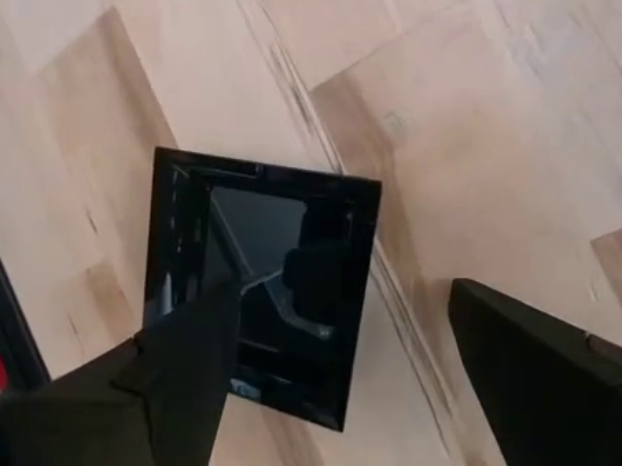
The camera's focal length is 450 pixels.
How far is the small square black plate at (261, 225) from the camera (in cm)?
12.1
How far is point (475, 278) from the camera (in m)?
0.11
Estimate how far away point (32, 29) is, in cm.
15.3
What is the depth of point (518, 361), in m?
0.08
